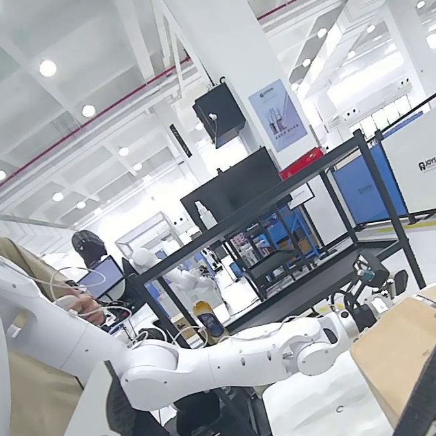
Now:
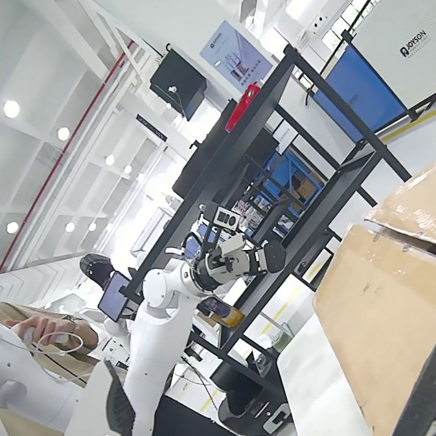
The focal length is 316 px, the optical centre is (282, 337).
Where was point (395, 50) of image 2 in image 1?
[415, 162]
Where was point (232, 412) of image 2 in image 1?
[179, 433]
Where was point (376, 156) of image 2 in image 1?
[398, 244]
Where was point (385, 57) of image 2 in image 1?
[404, 165]
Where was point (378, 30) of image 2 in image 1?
[405, 141]
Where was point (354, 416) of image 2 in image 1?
out of view
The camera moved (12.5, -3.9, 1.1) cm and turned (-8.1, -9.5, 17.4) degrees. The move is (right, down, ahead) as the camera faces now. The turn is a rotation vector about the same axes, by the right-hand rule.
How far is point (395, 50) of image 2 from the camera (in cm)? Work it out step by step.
In image 1: (415, 162)
Lens distortion: too large to triangulate
Depth by eye ≈ 260.5 cm
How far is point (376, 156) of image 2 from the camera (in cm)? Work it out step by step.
In image 1: (398, 244)
Lens distortion: too large to triangulate
Depth by eye ≈ 86.3 cm
